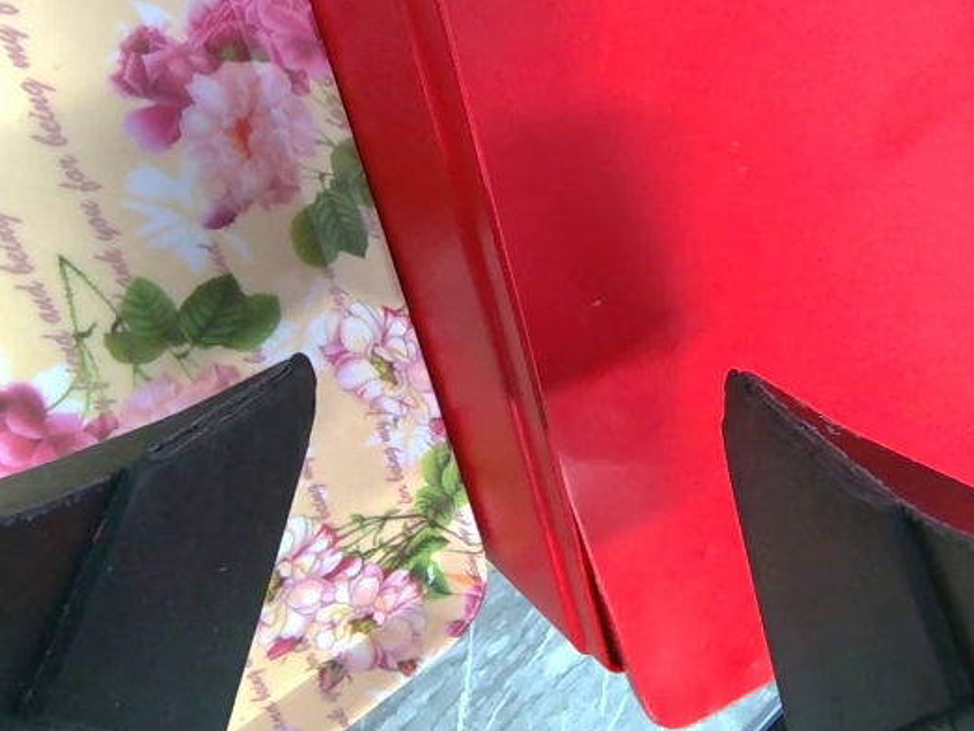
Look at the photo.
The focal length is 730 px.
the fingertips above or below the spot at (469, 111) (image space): below
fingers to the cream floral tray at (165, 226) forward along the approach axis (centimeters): 2.7
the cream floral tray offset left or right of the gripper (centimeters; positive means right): -7.6
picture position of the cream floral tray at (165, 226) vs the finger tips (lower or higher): higher
